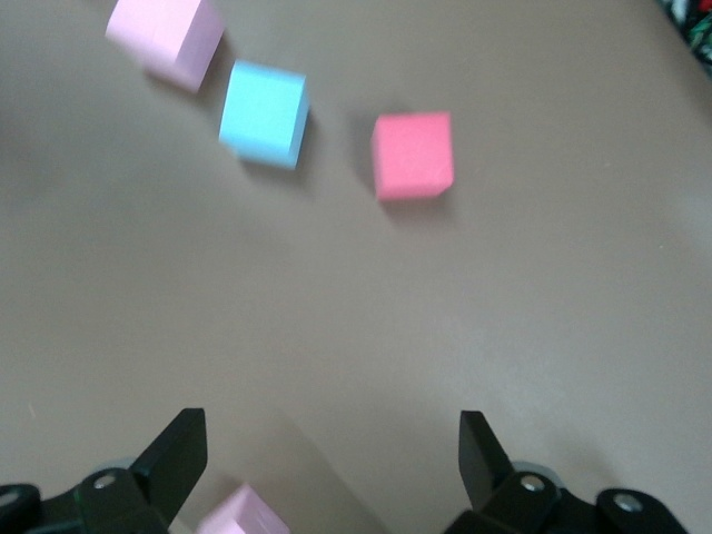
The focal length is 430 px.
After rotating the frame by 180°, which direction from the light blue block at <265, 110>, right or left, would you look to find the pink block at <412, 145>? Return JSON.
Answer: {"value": "left"}
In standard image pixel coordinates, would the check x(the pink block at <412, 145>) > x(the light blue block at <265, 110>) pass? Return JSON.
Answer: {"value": "yes"}
